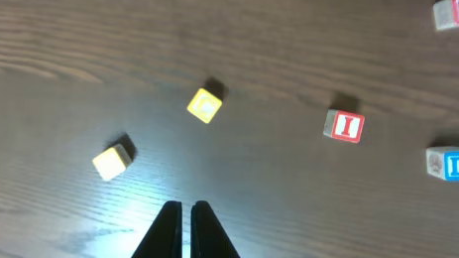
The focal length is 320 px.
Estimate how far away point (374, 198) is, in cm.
37.3
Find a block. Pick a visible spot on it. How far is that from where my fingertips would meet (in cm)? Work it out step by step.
Where the fingertips would meet: pixel (181, 217), depth ≈ 9.5 cm
Block: pixel (451, 161), depth ≈ 33.3 cm
Ahead = object depth - fingertip depth = 33.3 - 9.5 = 23.8 cm
Right of the fingertips ≈ 28.1 cm
Down from the fingertips ≈ 2.7 cm
Distance = √(ahead² + right² + down²) = √(23.8² + 28.1² + 2.7²) = 36.9 cm
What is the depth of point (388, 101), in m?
0.367
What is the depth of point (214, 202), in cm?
39.5
